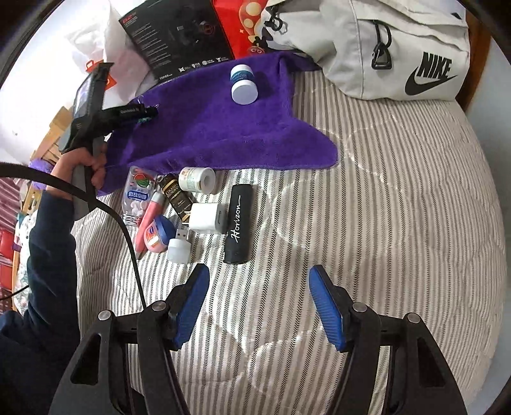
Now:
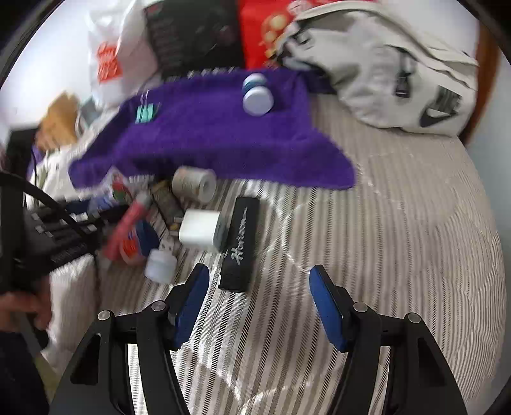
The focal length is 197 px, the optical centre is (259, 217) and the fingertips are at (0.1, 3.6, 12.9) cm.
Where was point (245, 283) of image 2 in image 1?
[244, 256]
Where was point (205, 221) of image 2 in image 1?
[208, 211]
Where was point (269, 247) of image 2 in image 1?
[261, 225]
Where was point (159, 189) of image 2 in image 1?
[169, 187]
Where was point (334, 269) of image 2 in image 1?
[317, 240]
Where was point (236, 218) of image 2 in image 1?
[233, 204]
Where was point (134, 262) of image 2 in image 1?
[157, 250]
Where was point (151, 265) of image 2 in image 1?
[171, 251]
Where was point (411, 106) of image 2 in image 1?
[395, 76]
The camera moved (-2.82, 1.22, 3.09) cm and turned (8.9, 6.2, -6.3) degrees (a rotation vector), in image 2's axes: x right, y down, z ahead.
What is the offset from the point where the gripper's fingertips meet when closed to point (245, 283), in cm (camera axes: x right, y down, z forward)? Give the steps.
Match in image 1: (244, 256)
Lens distortion: small
With the camera's turn undone = (244, 256) rotated by (-8.9, -6.2, 6.3) degrees = (215, 287)
Parallax in x = 215 - 245 = -30 px
Pixels from centre = 215 - 259 = -44 px
Depth = (focal length × move right - pixels from centre × move ahead) / parallax = (197 × (-2.82) - (-44) × 3.09) / (-30) = (-555.54 - (-135.96)) / (-30) = -419.58 / (-30) = 14.0 cm
Right of the camera ≈ -1.0 cm
Down from the camera ≈ 4.9 cm
From the fingertips = (right, down, depth) - fingertips = (-1.0, 4.9, 14.0) - (0.1, 3.6, 12.9) = (-1.1, 1.3, 1.1) cm
If I closed now, would that point be between the fingertips? maybe
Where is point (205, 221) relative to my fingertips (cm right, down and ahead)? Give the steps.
Match in image 1: (208, 211)
Lens distortion: small
With the camera's turn undone = (208, 211) rotated by (-8.9, -6.2, 6.3) degrees = (183, 235)
Parallax in x = 183 - 205 = -22 px
Pixels from centre = 183 - 259 = -76 px
Depth = (focal length × move right - pixels from centre × move ahead) / parallax = (197 × (-2.82) - (-76) × 3.09) / (-22) = (-555.54 - (-234.84)) / (-22) = -320.7 / (-22) = 14.6 cm
Right of the camera = (x - centre x) × depth / focal length = (205 - 259) × 14.6 / 197 = -4.0 cm
Down from the camera = (y - centre y) × depth / focal length = (221 - 217) × 14.6 / 197 = 0.3 cm
From the fingertips = (right, down, depth) - fingertips = (-4.0, 0.3, 14.6) - (0.1, 3.6, 12.9) = (-4.1, -3.3, 1.7) cm
If I closed now, would that point be between the fingertips? no
